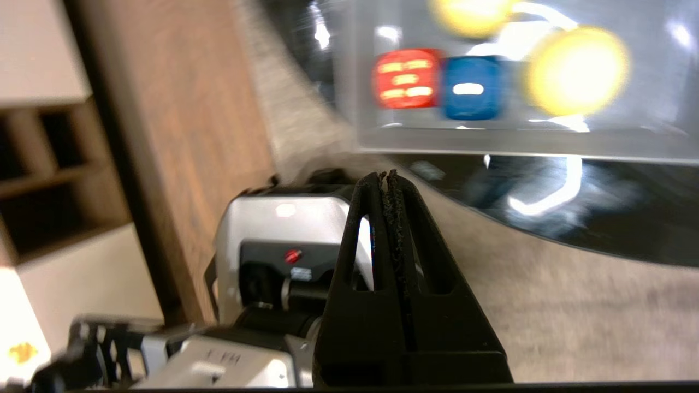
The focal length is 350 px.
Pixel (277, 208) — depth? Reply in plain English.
It's roughly 67.3 cm from the lens.
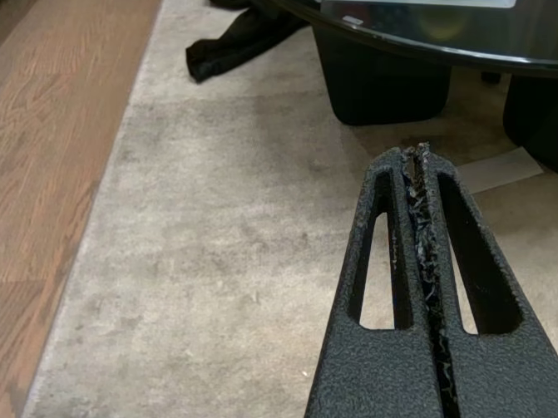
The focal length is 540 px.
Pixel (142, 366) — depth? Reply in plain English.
It's roughly 81.6 cm from the lens.
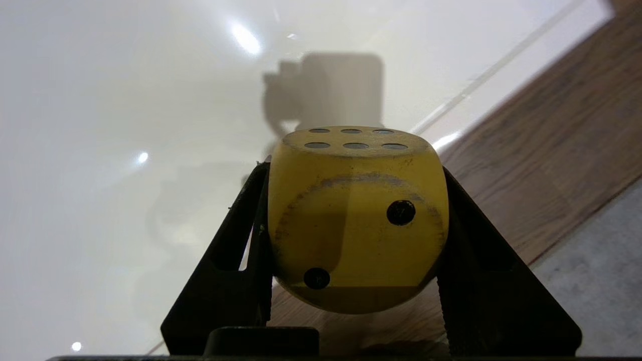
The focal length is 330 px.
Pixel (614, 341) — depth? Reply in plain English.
It's roughly 72.7 cm from the lens.
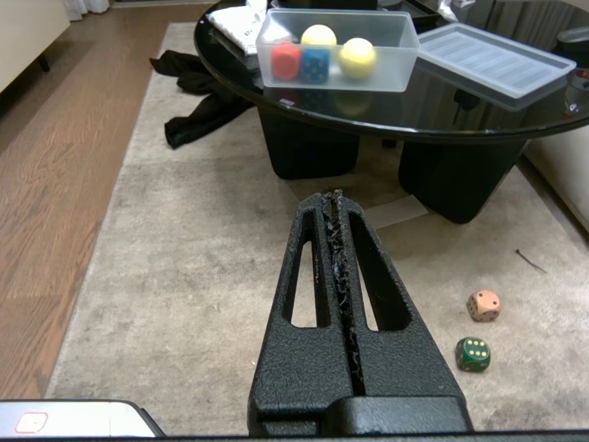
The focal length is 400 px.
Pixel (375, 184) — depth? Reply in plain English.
It's roughly 113.1 cm from the lens.
